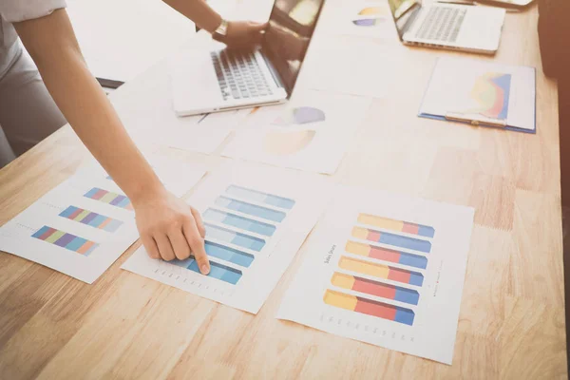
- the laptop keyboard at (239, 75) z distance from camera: 136 centimeters.
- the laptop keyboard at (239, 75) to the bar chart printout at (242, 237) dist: 47 centimeters.
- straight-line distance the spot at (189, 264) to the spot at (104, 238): 15 centimeters.
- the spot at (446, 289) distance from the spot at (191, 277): 36 centimeters.
